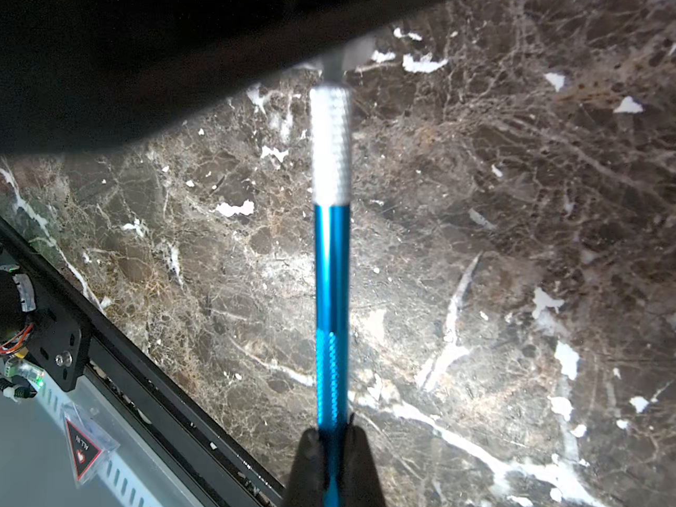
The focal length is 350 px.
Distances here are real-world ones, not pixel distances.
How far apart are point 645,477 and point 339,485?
0.149 meters

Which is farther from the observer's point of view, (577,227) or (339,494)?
(577,227)

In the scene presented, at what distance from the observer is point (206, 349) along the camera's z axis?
9.87 inches

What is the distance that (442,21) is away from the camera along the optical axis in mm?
165

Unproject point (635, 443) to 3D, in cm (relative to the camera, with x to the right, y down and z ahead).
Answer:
(12.3, 7.3, 15.2)

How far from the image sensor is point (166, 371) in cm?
27.1

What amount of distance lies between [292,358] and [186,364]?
0.095 meters

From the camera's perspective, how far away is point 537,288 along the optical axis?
0.529ft

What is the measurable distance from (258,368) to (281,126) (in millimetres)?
145

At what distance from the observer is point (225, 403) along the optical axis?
0.813 ft

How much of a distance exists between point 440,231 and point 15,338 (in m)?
0.390

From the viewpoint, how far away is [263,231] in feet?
0.722

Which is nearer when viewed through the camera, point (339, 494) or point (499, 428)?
point (339, 494)

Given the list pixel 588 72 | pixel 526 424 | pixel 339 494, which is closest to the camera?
pixel 339 494

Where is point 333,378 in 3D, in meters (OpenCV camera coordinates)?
(-0.001, 0.027, 0.081)

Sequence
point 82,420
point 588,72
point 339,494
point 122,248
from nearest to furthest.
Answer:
point 339,494 → point 588,72 → point 122,248 → point 82,420

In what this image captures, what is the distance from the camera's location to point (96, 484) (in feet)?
1.063

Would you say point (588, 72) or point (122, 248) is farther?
point (122, 248)

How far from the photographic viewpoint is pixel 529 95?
0.506 feet

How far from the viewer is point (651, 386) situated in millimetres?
148

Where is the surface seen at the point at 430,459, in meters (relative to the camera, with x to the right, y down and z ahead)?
(0.048, 0.100, 0.190)

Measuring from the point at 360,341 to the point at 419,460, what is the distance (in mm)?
65

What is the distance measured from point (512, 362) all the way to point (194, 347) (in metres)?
0.207
